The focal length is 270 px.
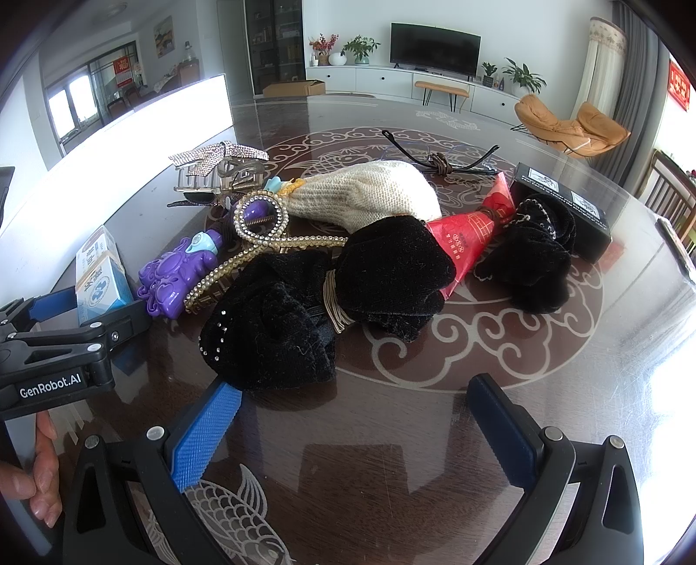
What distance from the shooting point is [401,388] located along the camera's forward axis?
4.39 inches

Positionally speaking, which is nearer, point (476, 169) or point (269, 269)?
point (269, 269)

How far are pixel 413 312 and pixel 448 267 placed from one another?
21 millimetres

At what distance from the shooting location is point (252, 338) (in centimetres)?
8.4

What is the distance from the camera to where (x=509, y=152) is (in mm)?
287

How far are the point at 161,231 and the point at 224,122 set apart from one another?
27.8cm

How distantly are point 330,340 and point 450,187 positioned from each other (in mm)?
186

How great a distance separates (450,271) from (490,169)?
0.213m

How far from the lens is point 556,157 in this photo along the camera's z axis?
0.316 m

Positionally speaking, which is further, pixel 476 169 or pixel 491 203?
pixel 476 169

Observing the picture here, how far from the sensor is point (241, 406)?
0.105 meters

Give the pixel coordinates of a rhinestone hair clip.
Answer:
[265,234]

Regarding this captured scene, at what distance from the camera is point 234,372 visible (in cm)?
8.5

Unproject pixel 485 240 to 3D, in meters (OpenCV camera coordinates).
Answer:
(0.066, -0.029, 0.120)

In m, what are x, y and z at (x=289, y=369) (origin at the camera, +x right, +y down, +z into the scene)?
(-0.021, 0.024, 0.085)

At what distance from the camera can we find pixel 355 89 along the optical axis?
2.175 m

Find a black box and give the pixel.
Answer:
(591,230)

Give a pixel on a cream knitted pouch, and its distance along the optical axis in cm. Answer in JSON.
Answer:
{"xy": [365, 191], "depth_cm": 11.2}

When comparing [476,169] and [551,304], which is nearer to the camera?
[551,304]

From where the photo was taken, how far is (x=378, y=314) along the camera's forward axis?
102mm

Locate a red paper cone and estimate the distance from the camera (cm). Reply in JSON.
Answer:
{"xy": [470, 234], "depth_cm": 11.4}
